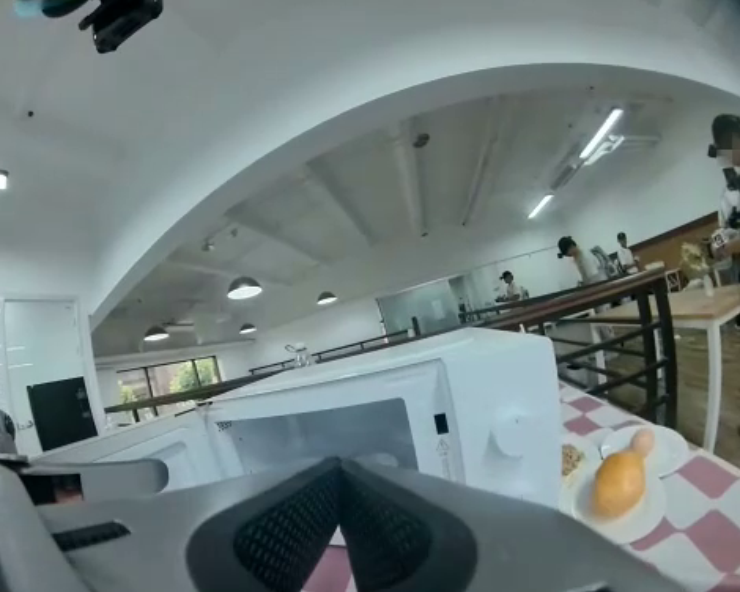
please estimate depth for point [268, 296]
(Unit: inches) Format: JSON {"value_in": 201.6}
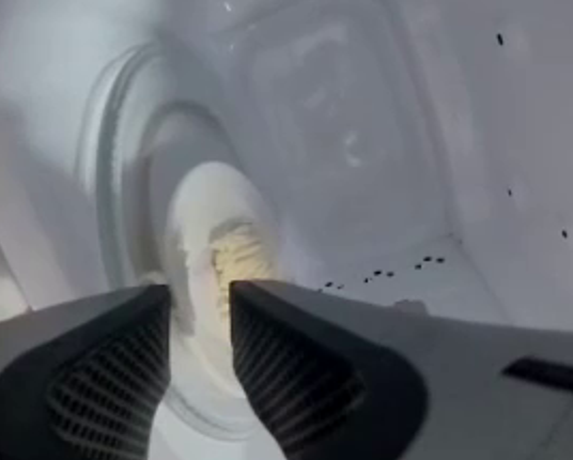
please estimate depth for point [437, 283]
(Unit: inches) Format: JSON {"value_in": 13.3}
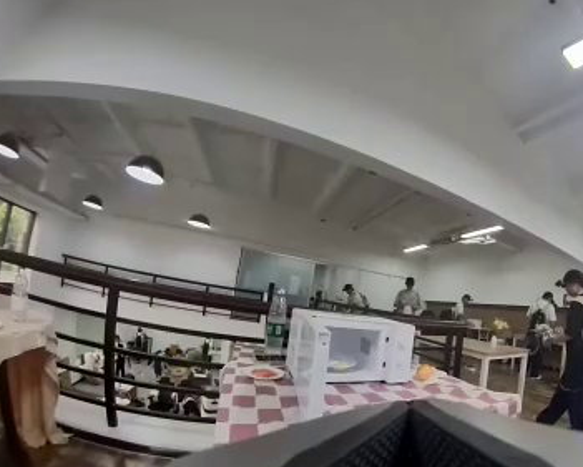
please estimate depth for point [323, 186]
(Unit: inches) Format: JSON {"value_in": 192.3}
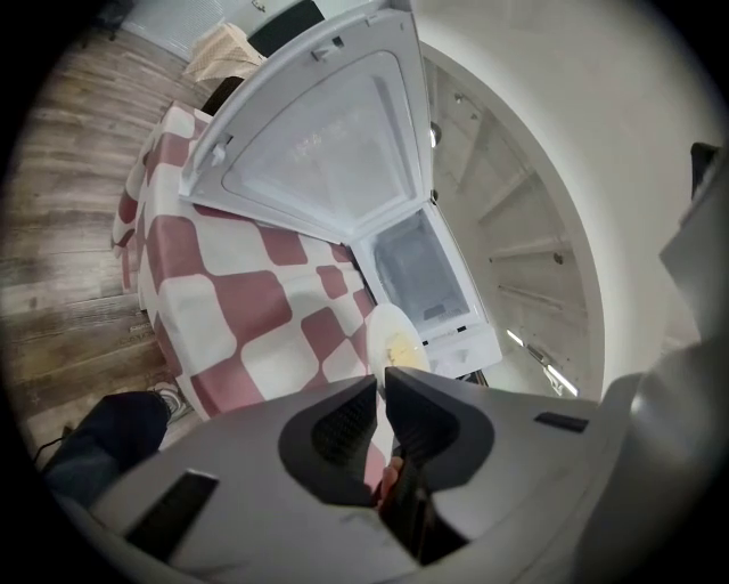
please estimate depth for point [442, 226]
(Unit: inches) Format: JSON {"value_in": 15.2}
